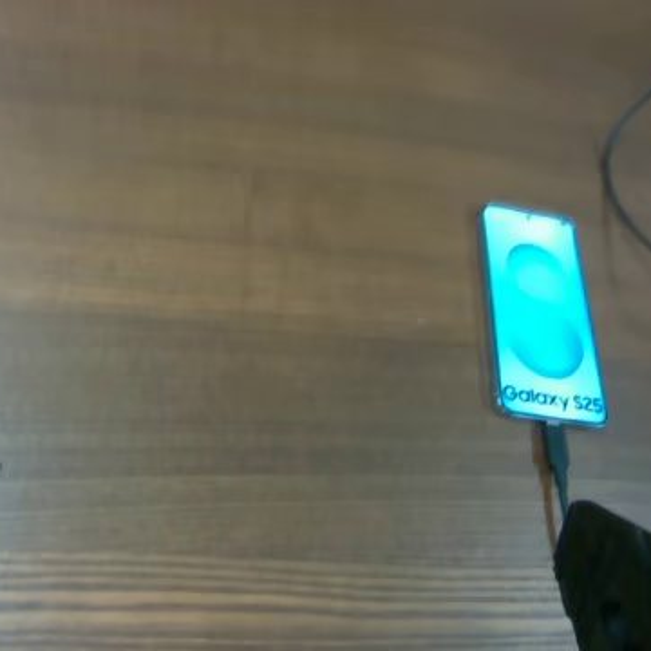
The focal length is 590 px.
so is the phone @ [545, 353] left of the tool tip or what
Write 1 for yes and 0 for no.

0

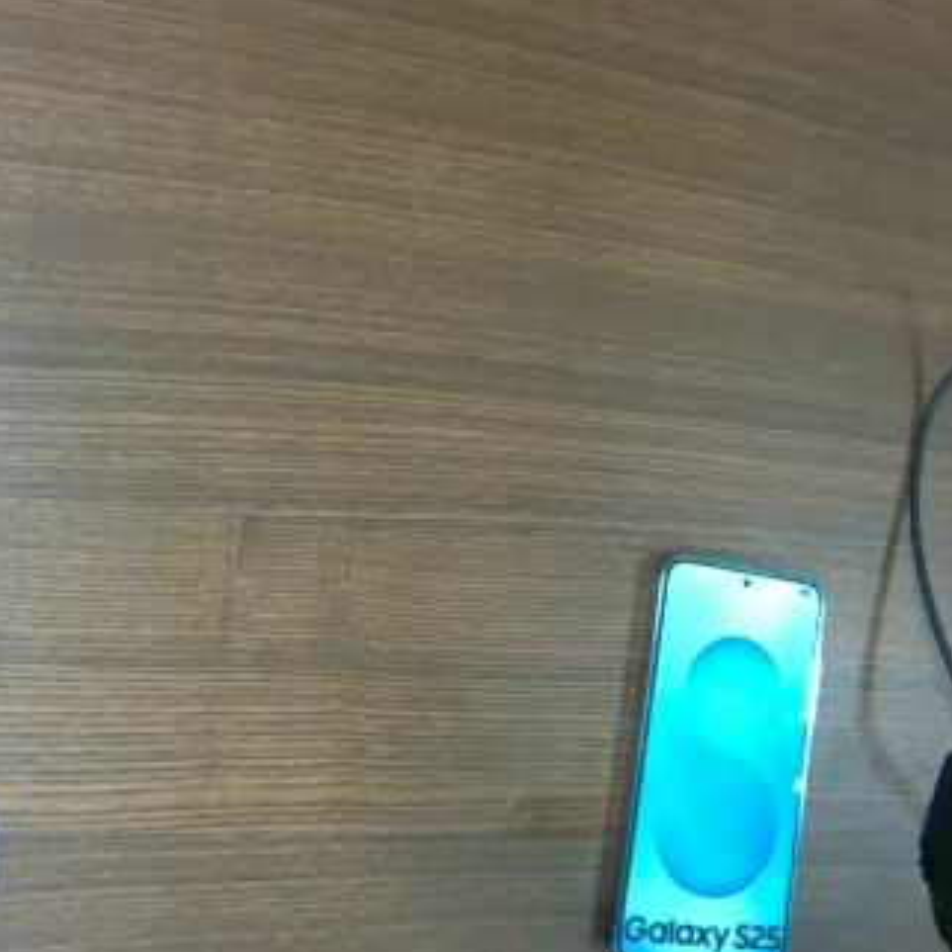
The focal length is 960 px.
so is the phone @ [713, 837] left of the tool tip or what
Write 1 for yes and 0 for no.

0

